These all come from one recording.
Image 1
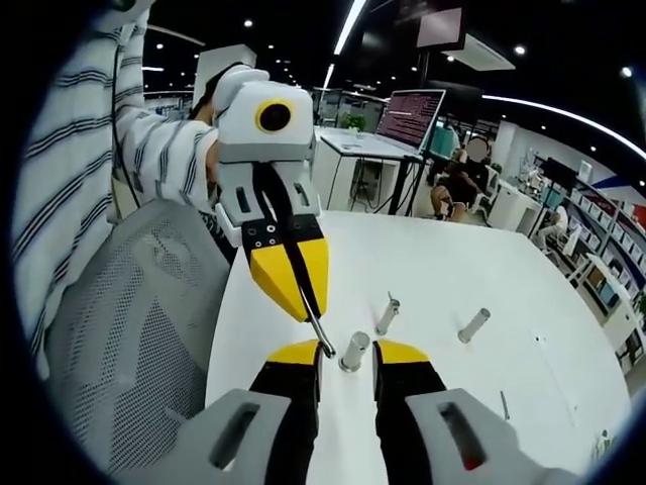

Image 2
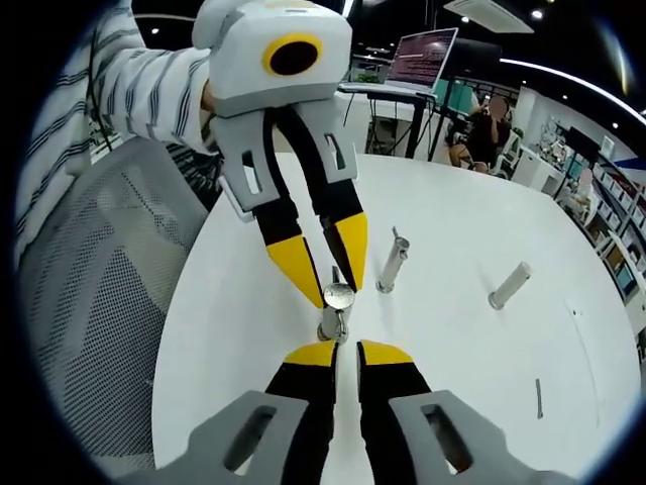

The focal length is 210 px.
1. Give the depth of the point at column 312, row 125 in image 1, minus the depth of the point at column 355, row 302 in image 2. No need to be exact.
-49 mm
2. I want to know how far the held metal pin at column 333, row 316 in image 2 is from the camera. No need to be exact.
~130 mm
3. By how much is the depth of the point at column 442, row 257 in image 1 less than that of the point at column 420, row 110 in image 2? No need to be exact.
134 mm
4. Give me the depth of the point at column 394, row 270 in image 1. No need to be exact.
~403 mm
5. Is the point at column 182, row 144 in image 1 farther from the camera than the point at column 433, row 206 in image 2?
no
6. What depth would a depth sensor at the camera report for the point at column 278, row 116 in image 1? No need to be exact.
~124 mm
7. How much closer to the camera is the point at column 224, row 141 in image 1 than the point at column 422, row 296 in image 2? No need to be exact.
84 mm
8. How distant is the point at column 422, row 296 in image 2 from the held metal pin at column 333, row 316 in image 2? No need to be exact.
~120 mm
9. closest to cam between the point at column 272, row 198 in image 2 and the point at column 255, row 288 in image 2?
the point at column 272, row 198 in image 2
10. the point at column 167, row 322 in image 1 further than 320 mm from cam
no
